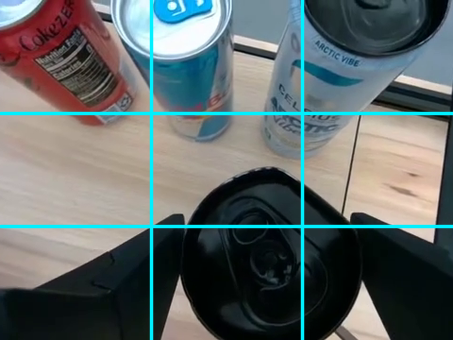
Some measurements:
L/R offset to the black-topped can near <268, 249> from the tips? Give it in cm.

0.3 cm to the left

